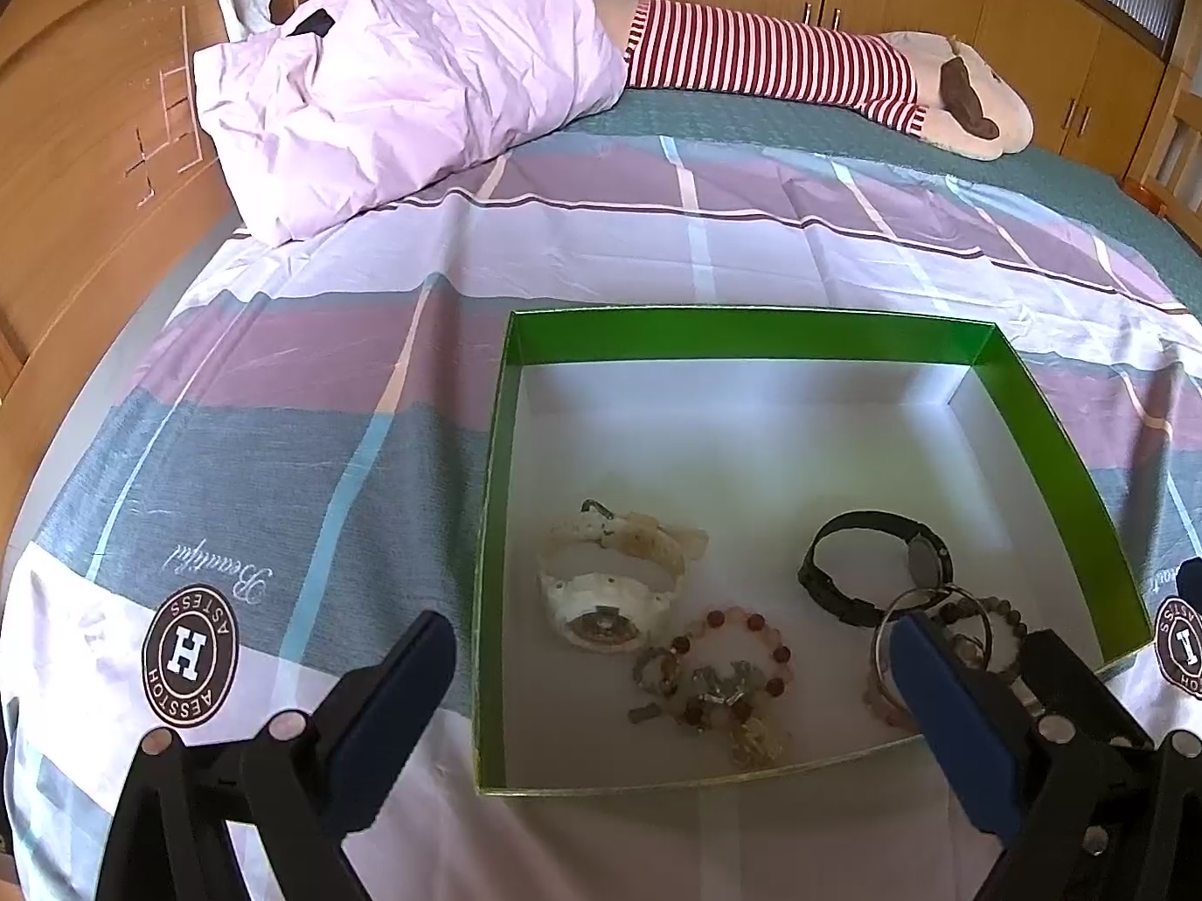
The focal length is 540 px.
If you removed whichever of the white watch seen at (594, 611) or the black watch seen at (930, 564) is further left in the image, which would remain? the black watch
Rotate the picture so its right edge becomes the top. Is the white watch seen at (594, 611) now below or above the striped plush toy? below
To lose sight of the striped plush toy as quickly as possible by panning, which way should the camera go, right or left? left
Suppose the picture is rotated 270 degrees counterclockwise. Is the black watch seen at (930, 564) then in the bottom or top half? bottom
Suppose a laser rangefinder on the camera measures both. Which reflection returns later, the striped plush toy or the black watch seen at (930, 564)? the striped plush toy
Suppose a sound pulse were emitted from the camera. Which would it hit sooner, the black watch seen at (930, 564) or the striped plush toy? the black watch
